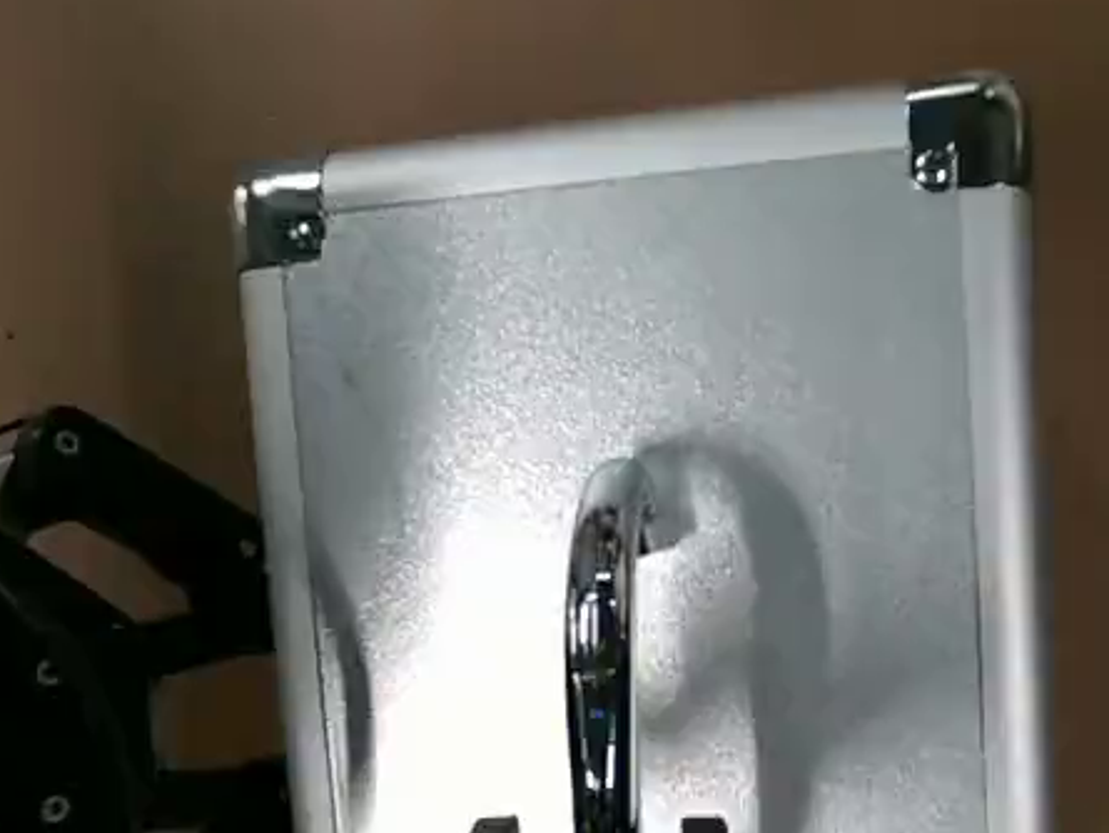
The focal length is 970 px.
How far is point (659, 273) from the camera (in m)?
0.18
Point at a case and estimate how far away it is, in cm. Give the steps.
Position in the image: (768, 300)
Edges: (279, 645), (1035, 568)
Size in the image = √((1035 - 279)² + (645 - 568)²) = 760 px
True size ≈ 14.8 cm
Depth = focal length · true size / size in the image = 970 · 14.8 / 760 = 18.9 cm
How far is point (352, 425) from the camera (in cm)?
18.9
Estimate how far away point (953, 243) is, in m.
0.17
